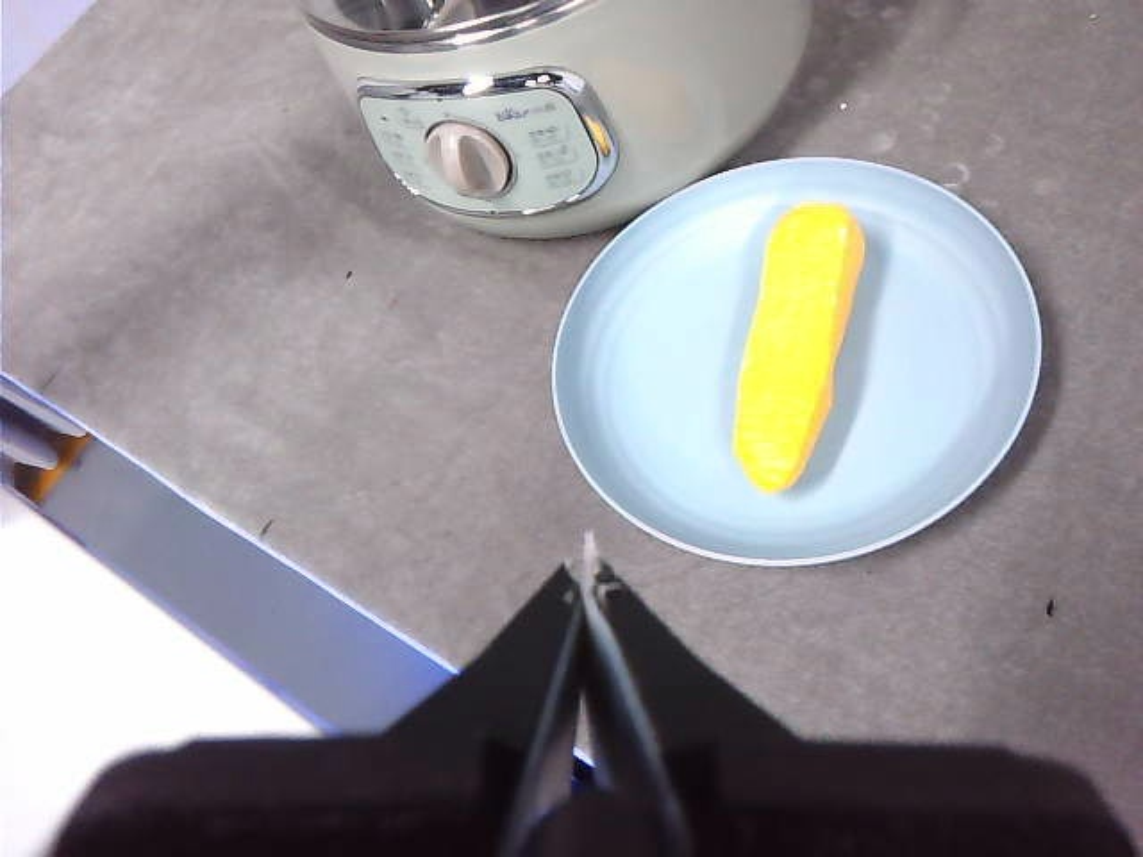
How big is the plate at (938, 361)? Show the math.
True size ≈ 19.9 cm
Edge pixels: (554, 362), (1038, 362)
Apparent size = 1038 − 554 = 484 px
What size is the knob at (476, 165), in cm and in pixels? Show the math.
True size ≈ 4.0 cm
Edge pixels: (435, 124), (502, 191)
Apparent size = √((502 − 435)² + (191 − 124)²) = 95 px
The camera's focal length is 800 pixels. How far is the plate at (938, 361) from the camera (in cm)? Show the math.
Distance from the camera = focal length × true size / apparent size = 800 × 19.9 / 484 = 32.9 cm
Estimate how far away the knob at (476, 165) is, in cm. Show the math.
Distance from the camera = focal length × true size / apparent size = 800 × 4.0 / 95 = 33.7 cm
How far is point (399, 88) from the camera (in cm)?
34.6
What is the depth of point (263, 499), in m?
0.416
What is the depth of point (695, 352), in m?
0.378
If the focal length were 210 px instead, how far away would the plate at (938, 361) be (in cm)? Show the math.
Distance from the camera = focal length × true size / apparent size = 210 × 19.9 / 484 = 8.6 cm
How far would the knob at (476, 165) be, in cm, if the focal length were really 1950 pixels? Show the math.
Distance from the camera = focal length × true size / apparent size = 1950 × 4.0 / 95 = 82.1 cm
